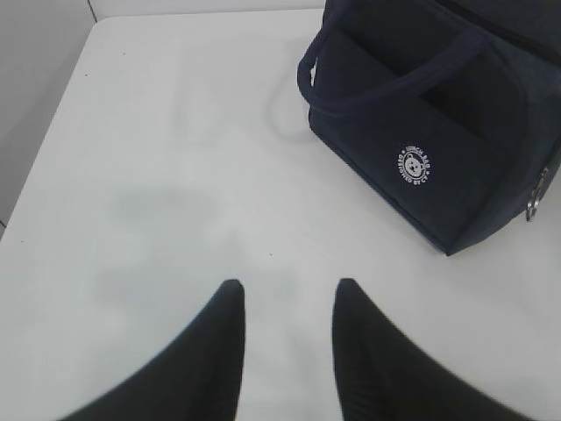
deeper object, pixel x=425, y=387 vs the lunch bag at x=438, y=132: The lunch bag at x=438, y=132.
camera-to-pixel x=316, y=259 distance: 401 millimeters.
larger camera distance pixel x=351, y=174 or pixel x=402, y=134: Pixel x=351, y=174.
